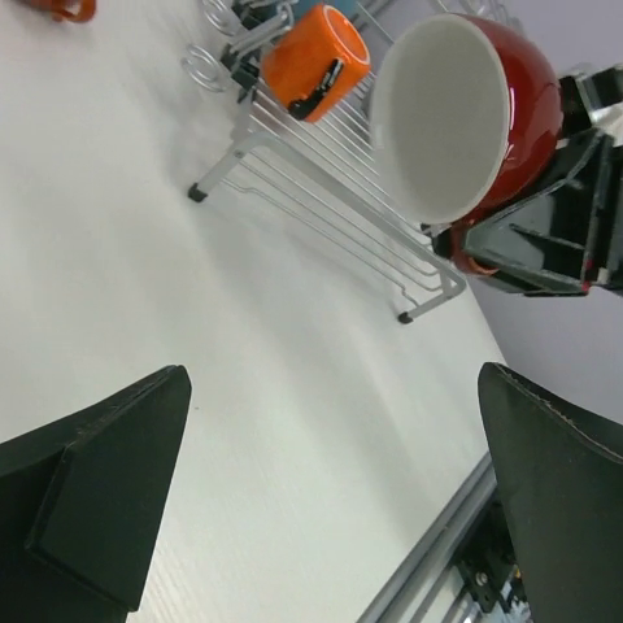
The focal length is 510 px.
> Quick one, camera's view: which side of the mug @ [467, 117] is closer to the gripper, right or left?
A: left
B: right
A
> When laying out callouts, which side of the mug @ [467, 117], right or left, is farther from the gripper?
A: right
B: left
A
